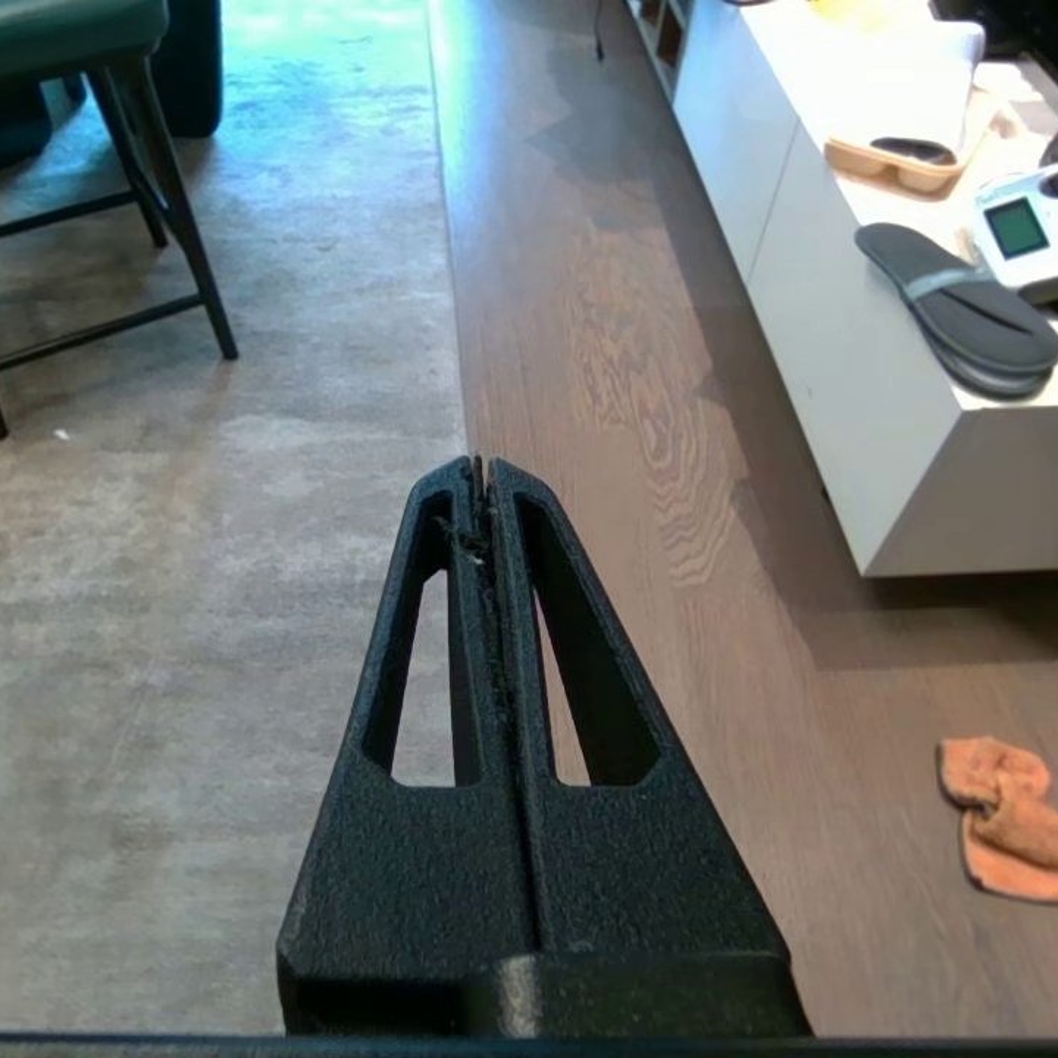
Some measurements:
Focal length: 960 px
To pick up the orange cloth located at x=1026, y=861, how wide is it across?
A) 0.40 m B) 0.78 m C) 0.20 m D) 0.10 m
D
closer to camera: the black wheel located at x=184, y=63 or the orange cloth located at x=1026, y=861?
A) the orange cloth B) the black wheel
A
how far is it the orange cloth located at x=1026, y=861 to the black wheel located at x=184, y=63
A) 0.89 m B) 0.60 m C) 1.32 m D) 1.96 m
D
